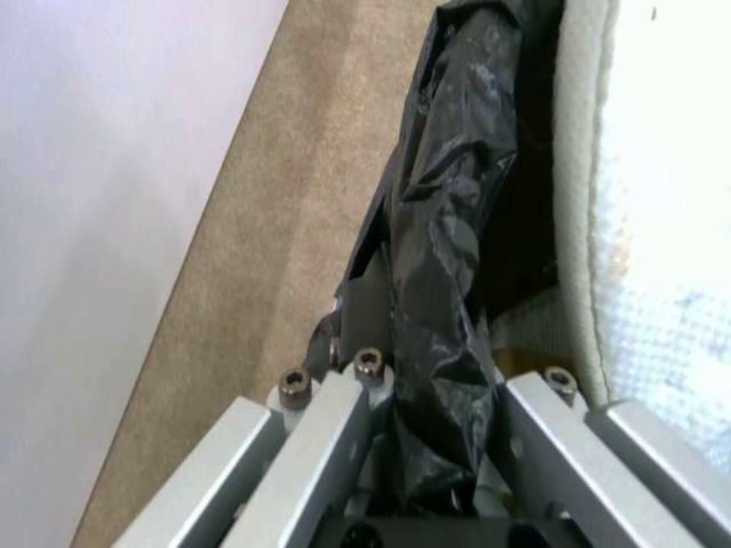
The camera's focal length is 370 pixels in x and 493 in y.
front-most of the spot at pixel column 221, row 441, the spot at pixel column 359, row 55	The spot at pixel column 221, row 441.
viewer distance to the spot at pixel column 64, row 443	349 millimetres.
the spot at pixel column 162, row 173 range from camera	412 millimetres.
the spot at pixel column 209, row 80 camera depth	474 millimetres.
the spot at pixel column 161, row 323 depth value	488 millimetres.
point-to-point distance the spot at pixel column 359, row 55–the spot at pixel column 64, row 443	662 millimetres.
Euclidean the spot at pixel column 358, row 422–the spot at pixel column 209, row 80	484 millimetres.
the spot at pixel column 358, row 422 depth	86 millimetres.
